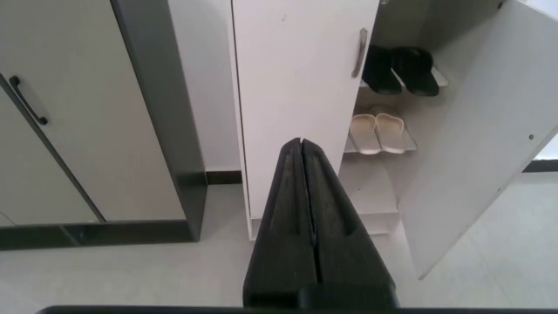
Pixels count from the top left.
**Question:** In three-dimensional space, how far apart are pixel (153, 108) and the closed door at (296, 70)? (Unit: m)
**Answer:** The distance separating pixel (153, 108) and the closed door at (296, 70) is roughly 0.28 metres.

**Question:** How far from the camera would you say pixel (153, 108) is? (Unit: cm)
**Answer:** Pixel (153, 108) has a depth from the camera of 55 centimetres.

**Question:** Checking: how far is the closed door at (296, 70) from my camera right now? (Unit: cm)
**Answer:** Relative to the camera, the closed door at (296, 70) sits at a depth of 50 centimetres.

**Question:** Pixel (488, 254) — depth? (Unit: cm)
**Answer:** The estimated depth of pixel (488, 254) from the camera is 87 centimetres.

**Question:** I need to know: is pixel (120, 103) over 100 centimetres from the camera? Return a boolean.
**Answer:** false

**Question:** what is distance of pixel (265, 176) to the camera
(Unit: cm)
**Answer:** The distance from the camera to pixel (265, 176) is 68 centimetres.

